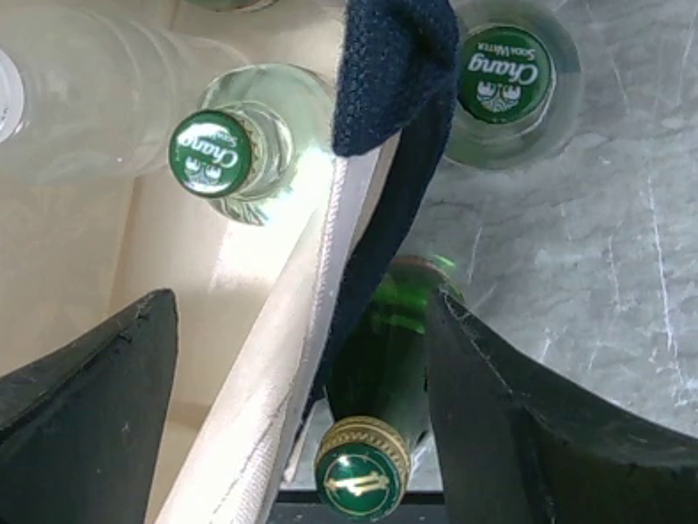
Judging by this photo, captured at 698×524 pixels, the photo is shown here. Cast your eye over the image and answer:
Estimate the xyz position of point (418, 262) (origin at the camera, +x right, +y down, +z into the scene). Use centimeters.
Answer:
(3.5, 0.0, 35.0)

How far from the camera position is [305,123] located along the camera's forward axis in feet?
0.811

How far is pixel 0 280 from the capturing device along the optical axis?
12.05 inches

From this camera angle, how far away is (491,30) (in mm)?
189

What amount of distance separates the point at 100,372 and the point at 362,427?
0.122 m

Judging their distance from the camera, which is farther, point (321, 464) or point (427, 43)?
point (321, 464)

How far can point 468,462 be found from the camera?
10.3 cm

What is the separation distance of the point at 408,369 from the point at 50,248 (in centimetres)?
18.9

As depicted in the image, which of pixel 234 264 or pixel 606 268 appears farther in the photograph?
pixel 234 264

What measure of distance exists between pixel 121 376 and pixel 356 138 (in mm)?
52

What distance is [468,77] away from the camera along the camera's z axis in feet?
0.628

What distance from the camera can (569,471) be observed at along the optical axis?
66 mm

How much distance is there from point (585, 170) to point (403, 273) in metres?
0.110

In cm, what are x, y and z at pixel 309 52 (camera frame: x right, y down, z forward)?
(-2.1, -11.2, 36.5)

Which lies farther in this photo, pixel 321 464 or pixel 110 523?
pixel 321 464

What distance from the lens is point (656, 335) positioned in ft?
1.203

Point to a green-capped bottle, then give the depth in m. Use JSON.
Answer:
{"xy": [217, 151], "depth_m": 0.209}

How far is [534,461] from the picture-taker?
74 millimetres
